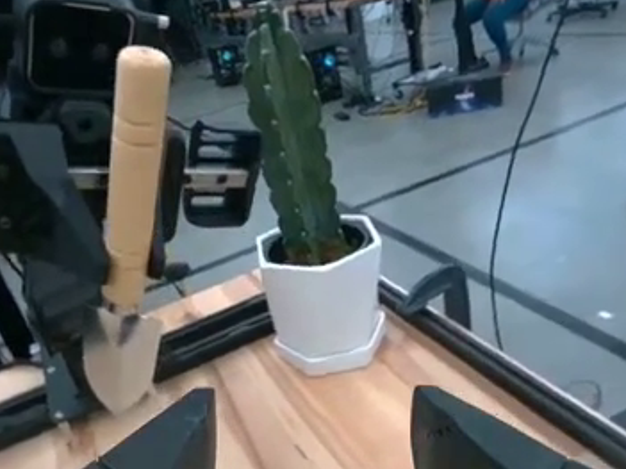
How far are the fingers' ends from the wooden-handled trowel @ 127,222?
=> 0.121 meters
